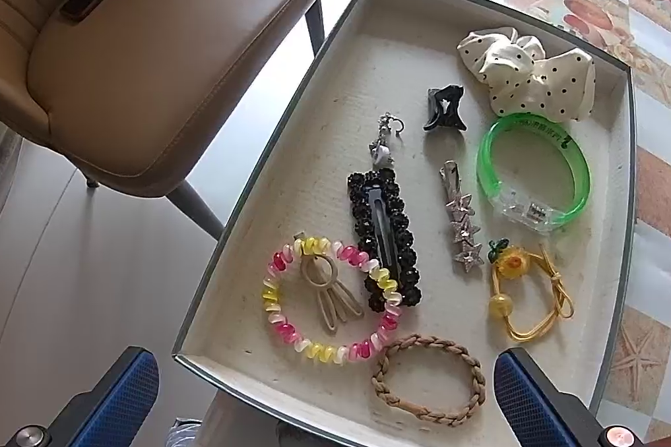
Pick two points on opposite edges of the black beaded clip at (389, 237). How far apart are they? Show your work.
Real size: about 3.0 cm
Edges: (358, 244), (412, 233)
Size in the image = sqrt((412 - 358)^2 + (244 - 233)^2) = 55 px
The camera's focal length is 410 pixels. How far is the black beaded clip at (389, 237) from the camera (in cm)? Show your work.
Distance = focal length * real size / size in the image = 410 * 3.0 / 55 = 22.4 cm
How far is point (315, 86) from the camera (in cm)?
23.7
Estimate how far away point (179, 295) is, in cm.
81.3
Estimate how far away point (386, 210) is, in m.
0.222
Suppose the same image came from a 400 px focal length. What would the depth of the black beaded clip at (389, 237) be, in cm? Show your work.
Distance = focal length * real size / size in the image = 400 * 3.0 / 55 = 21.8 cm
